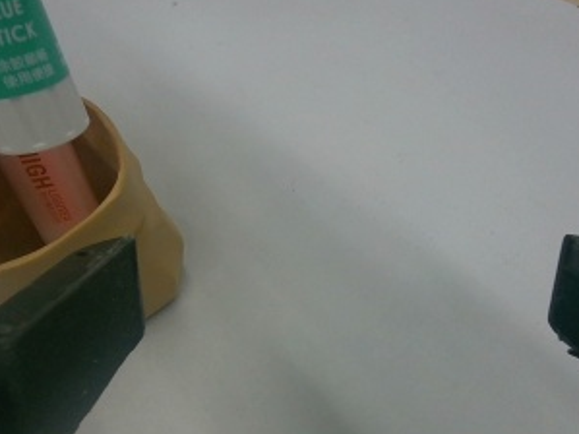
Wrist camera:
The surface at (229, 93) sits 10.6 inches from the camera.
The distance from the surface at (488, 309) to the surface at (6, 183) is 7.9 inches.
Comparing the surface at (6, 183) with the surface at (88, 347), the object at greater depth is the surface at (6, 183).
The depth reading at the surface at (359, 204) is 8.5 inches.
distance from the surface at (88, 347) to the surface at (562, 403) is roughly 6.8 inches
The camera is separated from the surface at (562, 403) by 6.2 inches.
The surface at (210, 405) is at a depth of 6.4 inches.
